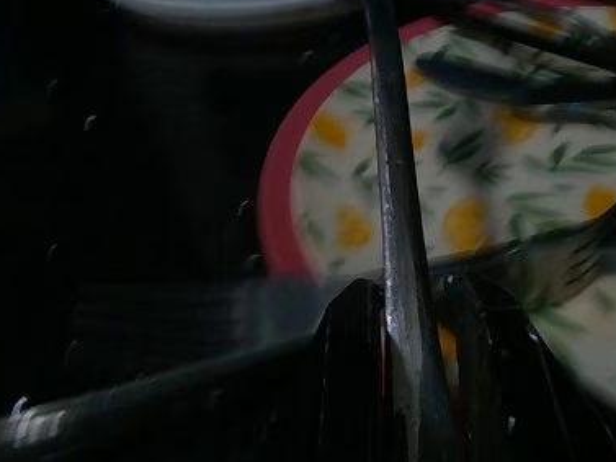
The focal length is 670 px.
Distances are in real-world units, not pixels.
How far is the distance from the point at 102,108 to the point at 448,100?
0.529 feet

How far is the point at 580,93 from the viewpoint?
0.224m

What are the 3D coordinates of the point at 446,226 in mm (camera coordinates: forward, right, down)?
(189, 40, -2)

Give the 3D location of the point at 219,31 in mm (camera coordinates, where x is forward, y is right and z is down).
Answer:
(348, -46, -105)

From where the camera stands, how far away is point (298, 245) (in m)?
0.192

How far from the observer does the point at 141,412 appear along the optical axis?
0.575 ft

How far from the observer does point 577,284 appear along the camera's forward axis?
0.168 m

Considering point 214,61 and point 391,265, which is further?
point 214,61

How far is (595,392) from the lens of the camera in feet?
0.452

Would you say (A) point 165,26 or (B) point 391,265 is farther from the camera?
(A) point 165,26

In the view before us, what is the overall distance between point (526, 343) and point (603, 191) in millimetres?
123

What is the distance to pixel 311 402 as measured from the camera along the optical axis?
0.261 feet

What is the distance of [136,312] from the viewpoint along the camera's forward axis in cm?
20.3

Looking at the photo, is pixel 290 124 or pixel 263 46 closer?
pixel 290 124

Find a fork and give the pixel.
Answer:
(378, 95)

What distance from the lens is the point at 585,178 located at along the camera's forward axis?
19.6cm

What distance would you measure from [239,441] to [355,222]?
69 millimetres

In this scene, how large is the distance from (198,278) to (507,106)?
0.394 feet
